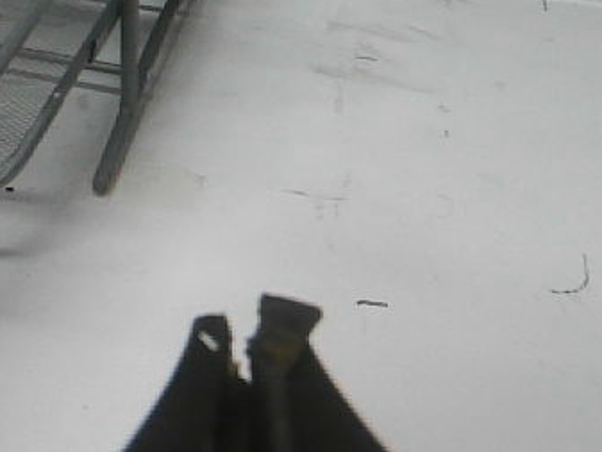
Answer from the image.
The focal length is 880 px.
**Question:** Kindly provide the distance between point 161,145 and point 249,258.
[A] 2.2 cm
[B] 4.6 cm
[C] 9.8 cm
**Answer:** [C]

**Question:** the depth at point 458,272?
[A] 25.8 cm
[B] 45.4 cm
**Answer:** [B]

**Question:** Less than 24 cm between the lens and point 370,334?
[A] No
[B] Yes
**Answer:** [A]

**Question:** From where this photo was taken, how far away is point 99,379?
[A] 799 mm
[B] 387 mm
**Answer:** [B]

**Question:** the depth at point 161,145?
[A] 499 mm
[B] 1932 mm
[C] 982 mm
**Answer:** [A]

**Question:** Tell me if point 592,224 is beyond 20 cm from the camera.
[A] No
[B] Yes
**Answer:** [B]

